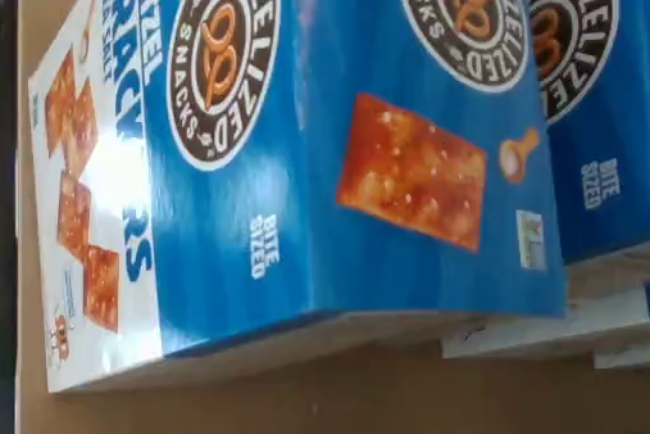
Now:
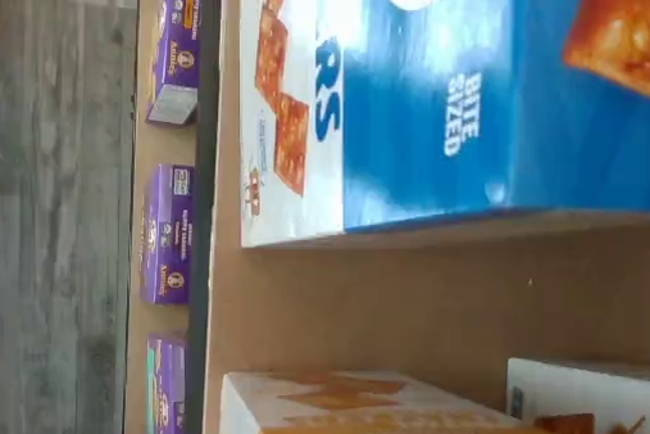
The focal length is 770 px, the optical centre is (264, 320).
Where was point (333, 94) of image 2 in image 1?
[143, 241]
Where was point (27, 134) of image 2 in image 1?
out of view
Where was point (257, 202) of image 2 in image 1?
[65, 346]
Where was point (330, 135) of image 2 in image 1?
[142, 275]
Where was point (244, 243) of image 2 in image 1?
[51, 388]
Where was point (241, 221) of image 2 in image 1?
[47, 367]
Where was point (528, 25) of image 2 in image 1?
[309, 176]
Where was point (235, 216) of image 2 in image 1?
[40, 363]
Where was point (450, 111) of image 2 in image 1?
[254, 244]
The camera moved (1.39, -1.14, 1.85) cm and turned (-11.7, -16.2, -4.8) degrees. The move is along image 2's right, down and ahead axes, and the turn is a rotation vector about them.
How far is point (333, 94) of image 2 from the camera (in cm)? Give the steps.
Same point in image 1: (143, 241)
Lens distortion: small
Without the rotation = (143, 241) rotated by (11.7, 16.2, 4.8) degrees = (376, 75)
Parallax in x = 376 - 333 = 43 px
Pixels from centre = 376 - 264 = 112 px
Depth = (focal length * move right - pixels from centre * move ahead) / parallax = (770 * 1.39 - 112 * 1.85) / 43 = (1070.3 - 207.2) / 43 = 863.1 / 43 = 20.1 cm
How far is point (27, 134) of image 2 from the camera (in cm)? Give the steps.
Same point in image 1: out of view, so can't triangulate
Estimated depth ~ 99.4 cm
